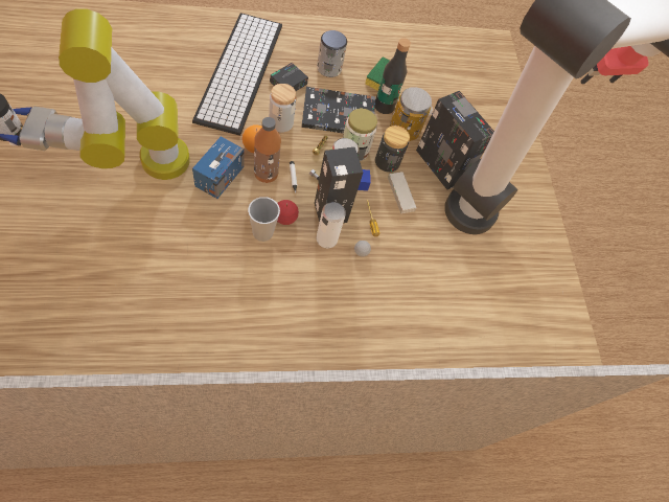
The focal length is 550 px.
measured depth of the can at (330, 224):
1.24 metres
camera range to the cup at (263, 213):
1.31 metres
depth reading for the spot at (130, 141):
1.41 metres
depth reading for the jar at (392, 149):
1.39 metres
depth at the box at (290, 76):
1.54 metres
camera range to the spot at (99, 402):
1.04 metres
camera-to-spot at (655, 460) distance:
2.12 metres
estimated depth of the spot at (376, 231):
1.36 metres
